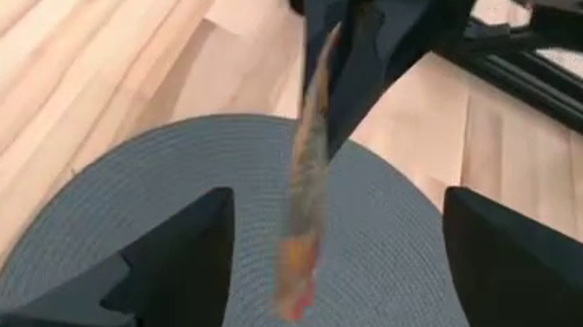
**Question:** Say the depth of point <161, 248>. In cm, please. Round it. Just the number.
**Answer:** 8

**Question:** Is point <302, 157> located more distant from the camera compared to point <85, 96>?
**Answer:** Nope

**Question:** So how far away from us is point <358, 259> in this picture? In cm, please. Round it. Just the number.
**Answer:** 40

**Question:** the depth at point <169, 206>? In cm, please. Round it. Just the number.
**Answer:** 36

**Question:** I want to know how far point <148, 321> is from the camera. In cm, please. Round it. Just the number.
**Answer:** 6

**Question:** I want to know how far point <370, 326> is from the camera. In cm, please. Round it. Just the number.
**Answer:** 38

